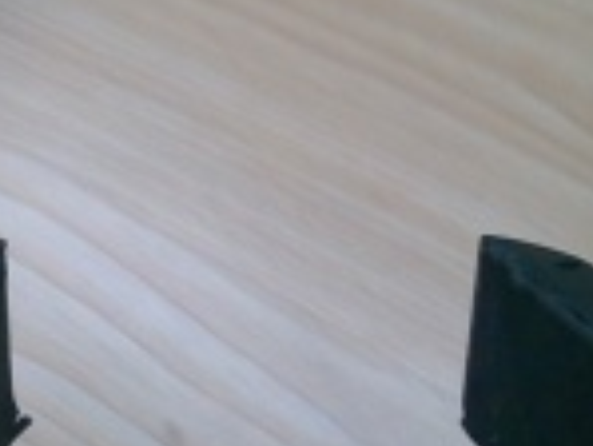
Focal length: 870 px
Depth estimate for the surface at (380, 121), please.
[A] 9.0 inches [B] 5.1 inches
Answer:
[A]
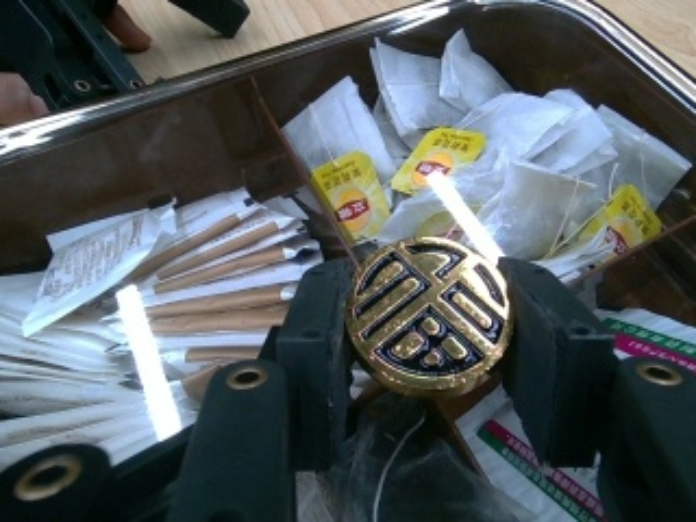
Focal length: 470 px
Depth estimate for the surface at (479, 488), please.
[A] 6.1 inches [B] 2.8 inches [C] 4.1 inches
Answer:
[C]
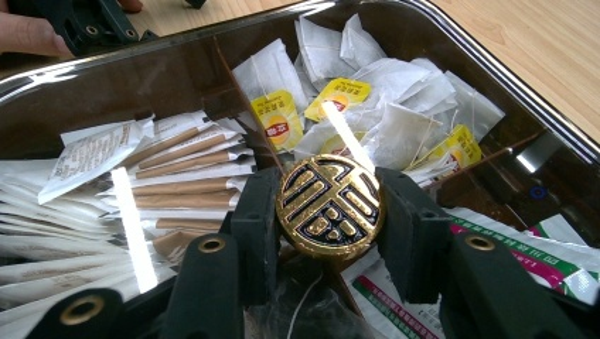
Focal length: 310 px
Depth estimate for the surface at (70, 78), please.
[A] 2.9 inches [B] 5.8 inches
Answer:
[B]
